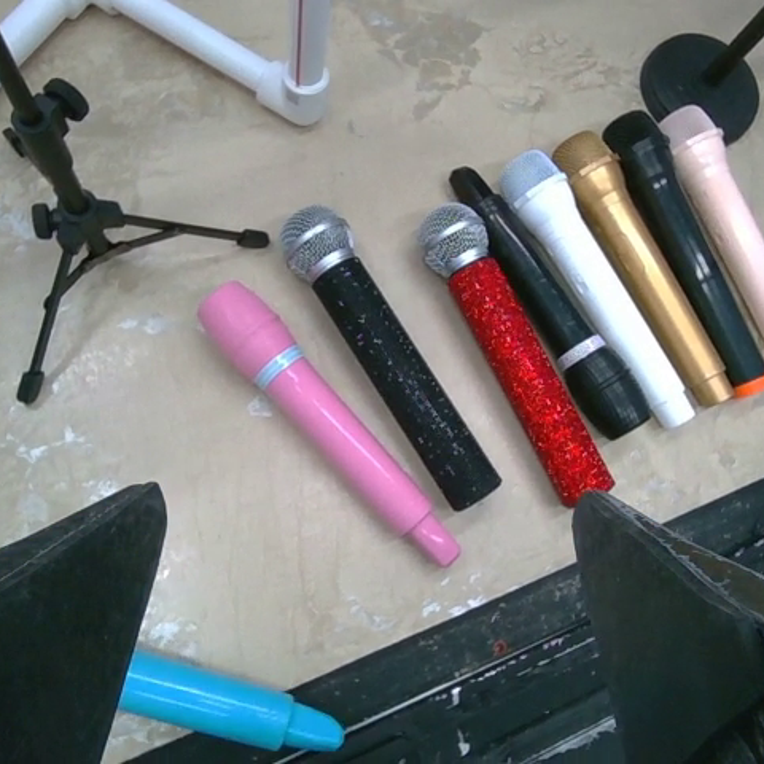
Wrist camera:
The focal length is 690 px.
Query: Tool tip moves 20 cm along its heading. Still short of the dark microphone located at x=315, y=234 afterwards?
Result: yes
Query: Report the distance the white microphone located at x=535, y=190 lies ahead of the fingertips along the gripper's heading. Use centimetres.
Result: 36.5
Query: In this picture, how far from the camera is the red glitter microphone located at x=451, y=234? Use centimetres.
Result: 48.2
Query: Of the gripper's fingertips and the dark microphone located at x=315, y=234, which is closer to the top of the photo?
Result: the dark microphone located at x=315, y=234
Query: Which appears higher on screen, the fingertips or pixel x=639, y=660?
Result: the fingertips
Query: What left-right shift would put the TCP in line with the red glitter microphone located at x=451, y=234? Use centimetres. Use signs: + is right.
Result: 4.2
